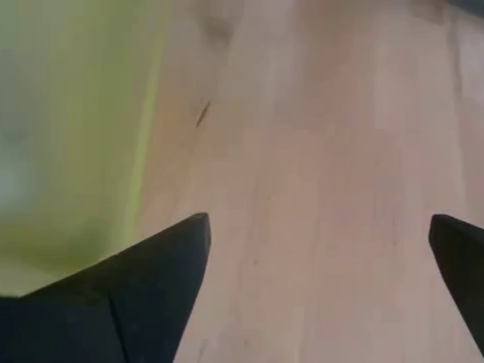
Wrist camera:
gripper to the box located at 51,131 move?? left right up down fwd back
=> 0.164 m left, 0.012 m up, 0.109 m forward
